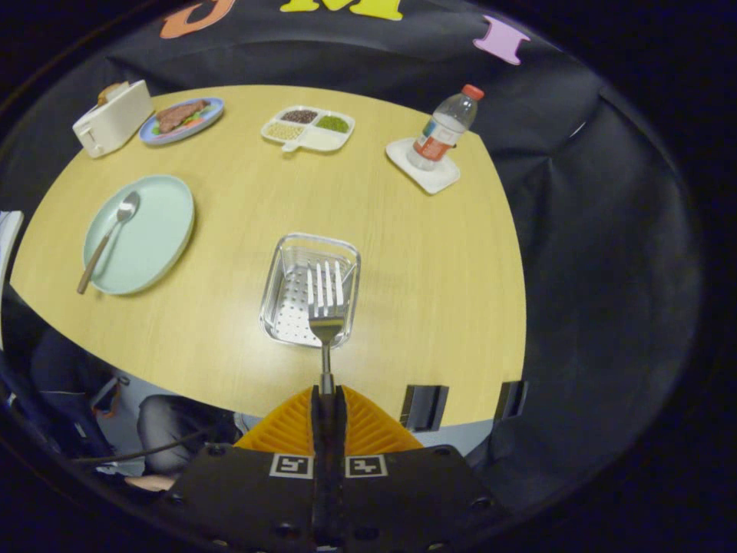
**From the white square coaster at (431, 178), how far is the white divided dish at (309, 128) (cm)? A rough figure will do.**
26 centimetres

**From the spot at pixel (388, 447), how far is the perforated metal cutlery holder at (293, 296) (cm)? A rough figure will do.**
23 centimetres

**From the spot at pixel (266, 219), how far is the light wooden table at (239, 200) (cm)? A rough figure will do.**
6 centimetres

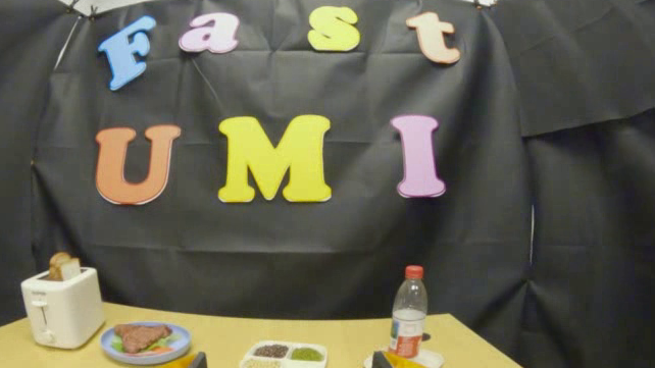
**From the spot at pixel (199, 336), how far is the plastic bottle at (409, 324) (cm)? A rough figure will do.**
48 centimetres

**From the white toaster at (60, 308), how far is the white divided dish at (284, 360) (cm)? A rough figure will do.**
47 centimetres

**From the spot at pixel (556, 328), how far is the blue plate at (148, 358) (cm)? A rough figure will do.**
113 centimetres

